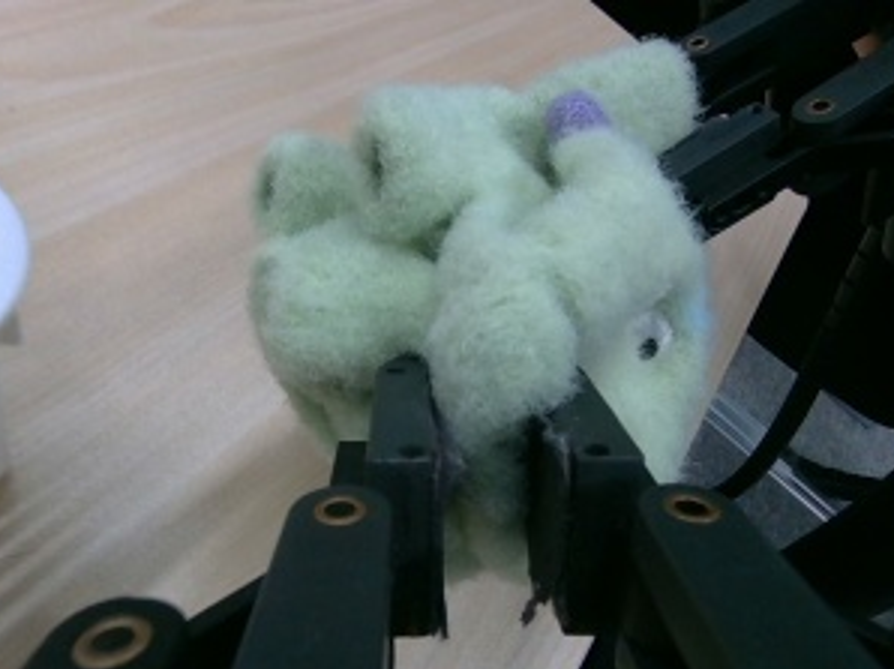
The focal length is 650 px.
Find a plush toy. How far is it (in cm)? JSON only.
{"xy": [481, 241], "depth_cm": 8.9}
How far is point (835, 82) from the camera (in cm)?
13.3
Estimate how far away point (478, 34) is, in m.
0.340
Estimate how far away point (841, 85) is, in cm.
13.2
